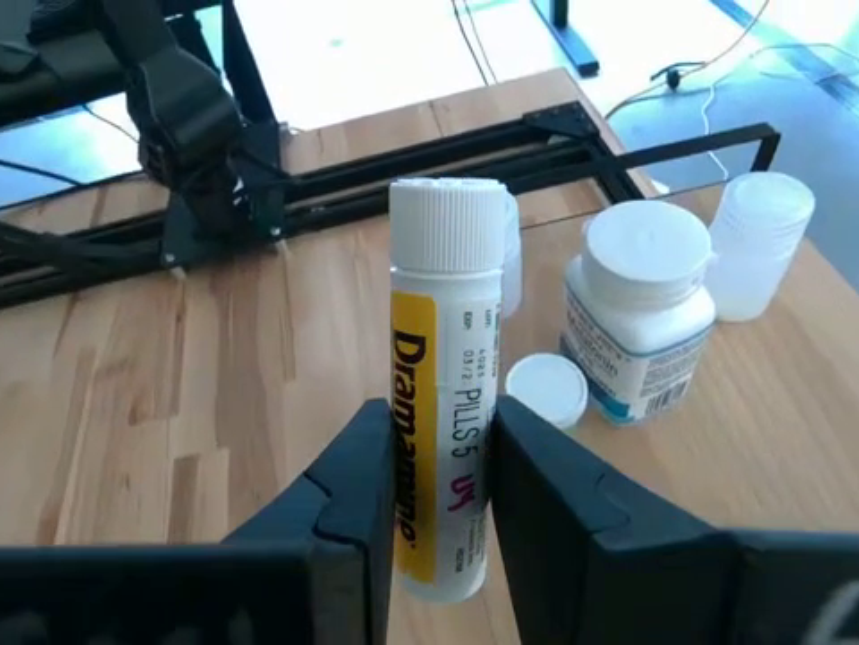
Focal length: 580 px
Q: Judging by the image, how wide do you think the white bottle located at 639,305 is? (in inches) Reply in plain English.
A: The white bottle located at 639,305 is approximately 2.0 inches in width.
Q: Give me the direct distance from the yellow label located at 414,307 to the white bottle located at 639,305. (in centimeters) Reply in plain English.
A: Taking depth into account, the yellow label located at 414,307 and the white bottle located at 639,305 are 13.2 centimeters apart.
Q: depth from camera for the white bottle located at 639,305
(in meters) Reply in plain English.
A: Measured from the camera, the white bottle located at 639,305 is 0.194 meters away.
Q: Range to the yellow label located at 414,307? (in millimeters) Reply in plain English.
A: The estimated depth of the yellow label located at 414,307 from the camera is 90 millimeters.
